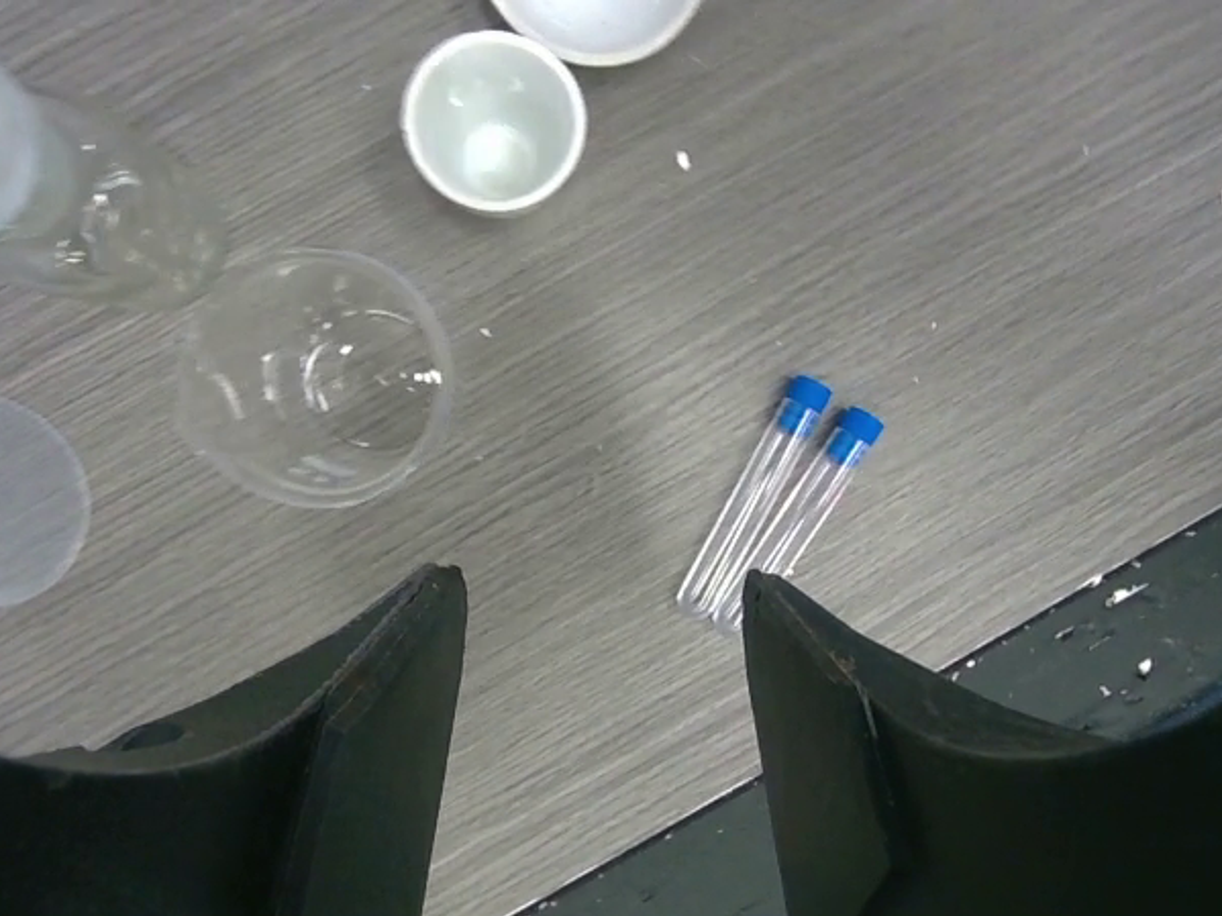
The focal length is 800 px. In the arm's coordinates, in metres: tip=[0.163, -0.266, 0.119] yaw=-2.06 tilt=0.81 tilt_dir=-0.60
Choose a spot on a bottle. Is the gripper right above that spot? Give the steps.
Bottle: pixel (84, 213)
Where the gripper would land: (566, 527)
Gap right in the picture ≈ -0.106 m
Gap up in the picture ≈ 0.076 m
Picture right, in the arm's axes = (cos(yaw), sin(yaw)) = (cos(-2.06), sin(-2.06)) = (-0.470, -0.883)
Picture up, in the arm's axes = (-sin(yaw), cos(yaw)) = (0.883, -0.470)
Move = gap right * picture right + gap up * picture up = -0.106 * (-0.470, -0.883) + 0.076 * (0.883, -0.470) = (0.117, 0.058) m
Target = tip + move = (0.163, -0.266) + (0.117, 0.058) = (0.280, -0.208) m
Distance to move = sqrt(0.117^2 + 0.058^2) = 0.131 m
Lined up (within 0.02 m)? 0.131 >= 0.02, so no
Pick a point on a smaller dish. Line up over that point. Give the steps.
Smaller dish: pixel (588, 31)
Where the gripper would land: (566, 527)
Gap right in the picture ≈ 0.006 m
Gap up in the picture ≈ 0.144 m
Picture right, in the arm's axes = (cos(yaw), sin(yaw)) = (cos(-2.06), sin(-2.06)) = (-0.470, -0.883)
Picture up, in the arm's axes = (-sin(yaw), cos(yaw)) = (0.883, -0.470)
Move = gap right * picture right + gap up * picture up = 0.006 * (-0.470, -0.883) + 0.144 * (0.883, -0.470) = (0.124, -0.073) m
Target = tip + move = (0.163, -0.266) + (0.124, -0.073) = (0.287, -0.339) m
Distance to move = sqrt(0.124^2 + (-0.073)^2) = 0.144 m
Already lined up (within 0.02 m)? 0.144 >= 0.02, so no
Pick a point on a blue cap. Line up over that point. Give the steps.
Blue cap: pixel (859, 427)
Where the gripper would land: (566, 527)
Gap right in the picture ≈ 0.092 m
Gap up in the picture ≈ 0.032 m
Picture right, in the arm's axes = (cos(yaw), sin(yaw)) = (cos(-2.06), sin(-2.06)) = (-0.470, -0.883)
Picture up, in the arm's axes = (-sin(yaw), cos(yaw)) = (0.883, -0.470)
Move = gap right * picture right + gap up * picture up = 0.092 * (-0.470, -0.883) + 0.032 * (0.883, -0.470) = (-0.015, -0.096) m
Target = tip + move = (0.163, -0.266) + (-0.015, -0.096) = (0.148, -0.362) m
Distance to move = sqrt((-0.015)^2 + (-0.096)^2) = 0.097 m
Already lined up (within 0.02 m)? 0.097 >= 0.02, so no
